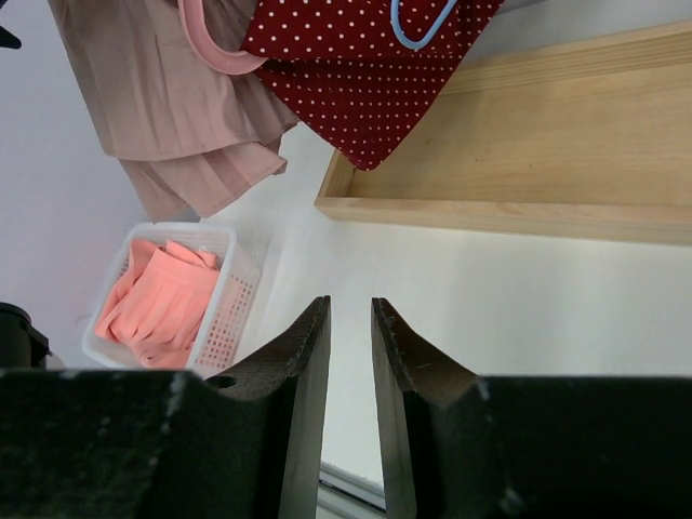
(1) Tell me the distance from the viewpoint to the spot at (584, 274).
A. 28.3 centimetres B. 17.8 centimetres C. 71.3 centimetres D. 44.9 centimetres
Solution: D
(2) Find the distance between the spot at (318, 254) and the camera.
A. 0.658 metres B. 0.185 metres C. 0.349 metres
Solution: A
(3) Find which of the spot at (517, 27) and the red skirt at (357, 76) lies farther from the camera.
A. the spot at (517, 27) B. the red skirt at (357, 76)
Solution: A
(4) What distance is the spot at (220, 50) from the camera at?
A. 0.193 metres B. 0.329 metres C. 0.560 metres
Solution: B
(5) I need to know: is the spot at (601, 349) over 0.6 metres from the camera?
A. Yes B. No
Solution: B
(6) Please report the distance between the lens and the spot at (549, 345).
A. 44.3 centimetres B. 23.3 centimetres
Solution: A
